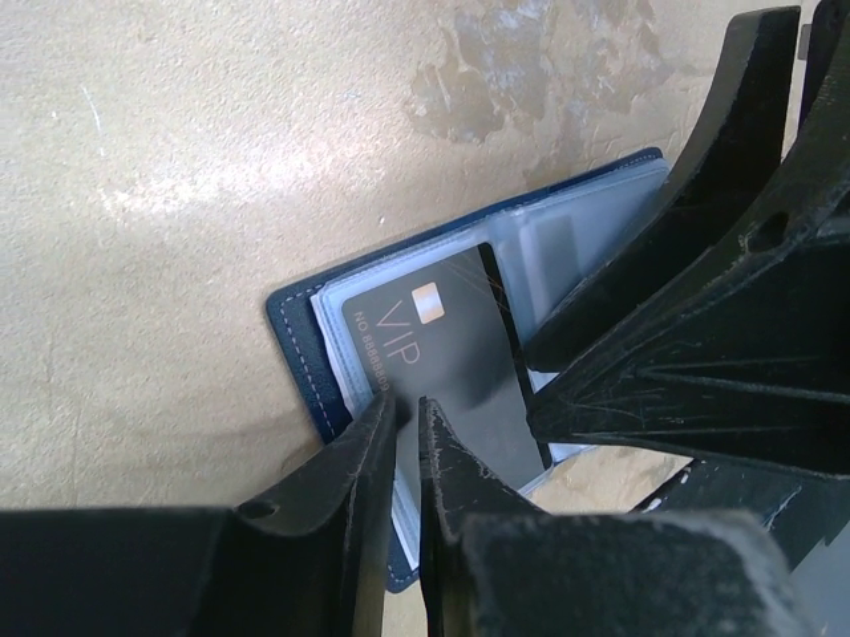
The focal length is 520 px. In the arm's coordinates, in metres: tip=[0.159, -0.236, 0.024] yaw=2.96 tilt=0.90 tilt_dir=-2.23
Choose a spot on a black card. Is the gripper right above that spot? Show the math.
Black card: pixel (432, 332)
Spot straight below the gripper: (402, 407)
Error right in the image ≈ 0.013 m
Error up in the image ≈ 0.021 m
Image right, in the arm's axes = (cos(yaw), sin(yaw)) = (cos(2.96), sin(2.96)) = (-0.984, 0.181)
Image up, in the arm's axes = (-sin(yaw), cos(yaw)) = (-0.181, -0.984)
Move = error right · image right + error up · image up = 0.013 · (-0.984, 0.181) + 0.021 · (-0.181, -0.984) = (-0.017, -0.018) m
Goal = tip + move = (0.159, -0.236) + (-0.017, -0.018) = (0.142, -0.254) m
Length of the move = √((-0.017)² + (-0.018)²) = 0.025 m
Lined up (within 0.02 m)? 0.025 ≥ 0.02, so no
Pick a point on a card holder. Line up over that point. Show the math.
Card holder: pixel (603, 199)
Spot straight below the gripper: (402, 407)
Error right in the image ≈ 0.079 m
Error up in the image ≈ 0.065 m
Image right, in the arm's axes = (cos(yaw), sin(yaw)) = (cos(2.96), sin(2.96)) = (-0.984, 0.181)
Image up, in the arm's axes = (-sin(yaw), cos(yaw)) = (-0.181, -0.984)
Move = error right · image right + error up · image up = 0.079 · (-0.984, 0.181) + 0.065 · (-0.181, -0.984) = (-0.090, -0.050) m
Goal = tip + move = (0.159, -0.236) + (-0.090, -0.050) = (0.069, -0.286) m
Length of the move = √((-0.090)² + (-0.050)²) = 0.103 m
Lined up before moving (within 0.02 m)? 0.103 ≥ 0.02, so no
